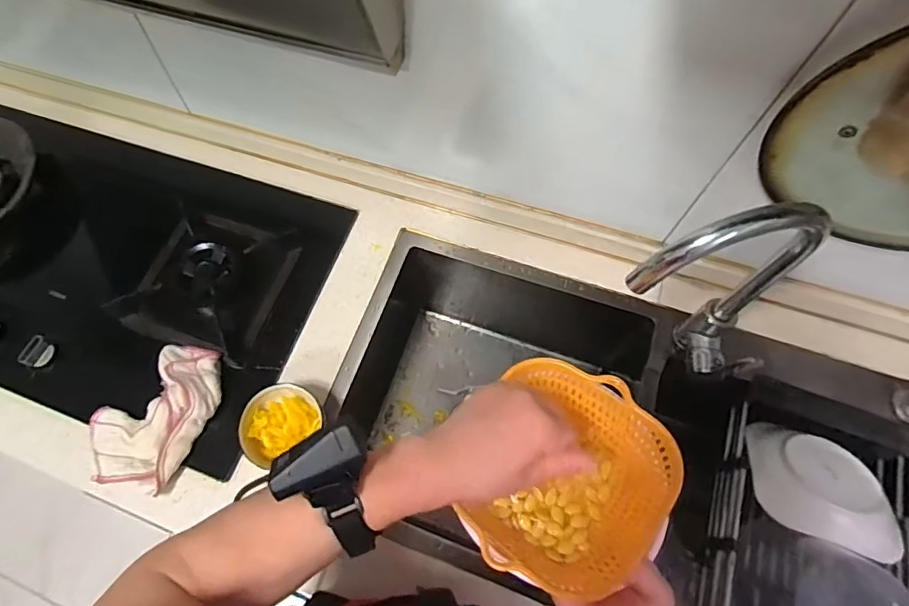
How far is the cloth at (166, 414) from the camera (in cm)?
66.9
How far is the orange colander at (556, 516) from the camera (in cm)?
43.3
